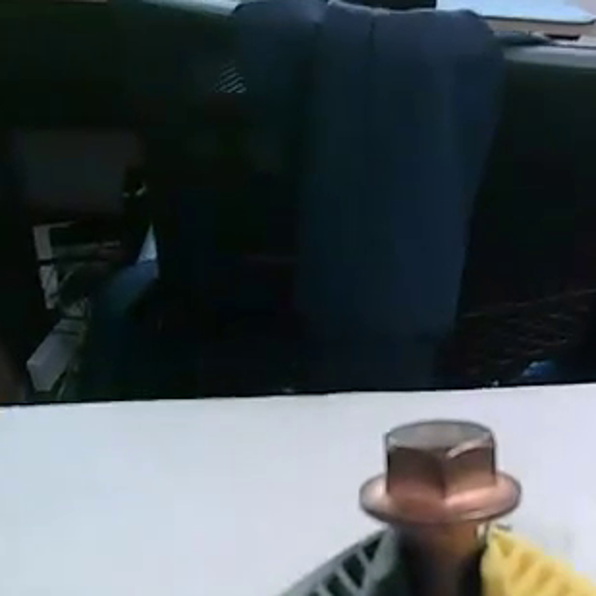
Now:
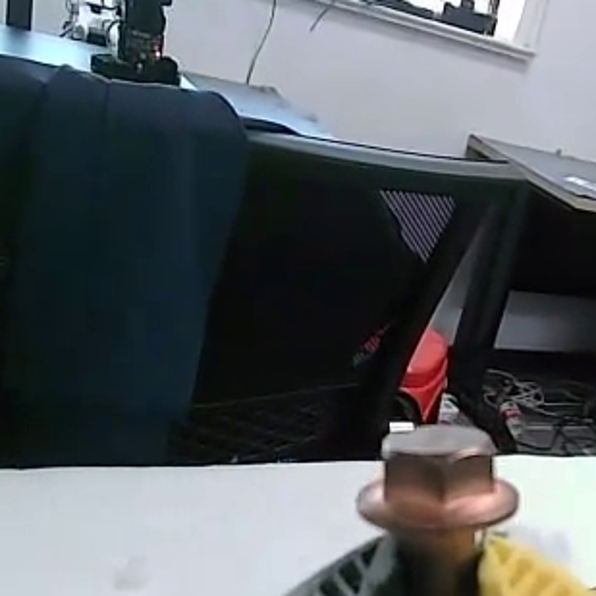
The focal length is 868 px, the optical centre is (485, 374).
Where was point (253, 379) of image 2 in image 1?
[509, 288]
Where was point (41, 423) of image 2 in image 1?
[327, 338]
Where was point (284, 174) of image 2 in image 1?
[539, 89]
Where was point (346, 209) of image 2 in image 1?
out of view
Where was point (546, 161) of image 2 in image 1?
out of view
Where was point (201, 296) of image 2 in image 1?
[462, 218]
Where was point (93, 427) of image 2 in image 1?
[371, 342]
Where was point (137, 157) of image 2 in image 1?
[403, 89]
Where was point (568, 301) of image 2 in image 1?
out of view
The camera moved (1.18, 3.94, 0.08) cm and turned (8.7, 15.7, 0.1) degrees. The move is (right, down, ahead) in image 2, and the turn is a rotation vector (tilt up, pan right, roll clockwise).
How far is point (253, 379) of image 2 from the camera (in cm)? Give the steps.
Same point in image 1: (509, 288)
Lens distortion: small
Corrected for the turn = (509, 288) rotated by (-8.7, -15.7, -0.1) degrees = (267, 421)
Disparity in y = 421 − 379 = 42 px
Pixels from centre = 421 − 374 = 47 px
Depth = (focal length × move down − pixels from centre × move ahead) / disparity = (868 × 3.94 − 47 × 0.08) / 42 = (3419.92 − 3.76) / 42 = 3416.16 / 42 = 81.3 cm
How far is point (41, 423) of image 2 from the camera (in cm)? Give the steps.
Same point in image 1: (327, 338)
Lens distortion: small
Corrected for the turn = (327, 338) rotated by (-8.7, -15.7, -0.1) degrees = (59, 474)
Disparity in y = 474 − 423 = 51 px
Pixels from centre = 474 − 374 = 100 px
Depth = (focal length × move down − pixels from centre × move ahead) / disparity = (868 × 3.94 − 100 × 0.08) / 51 = (3419.92 − 8) / 51 = 3411.92 / 51 = 66.9 cm
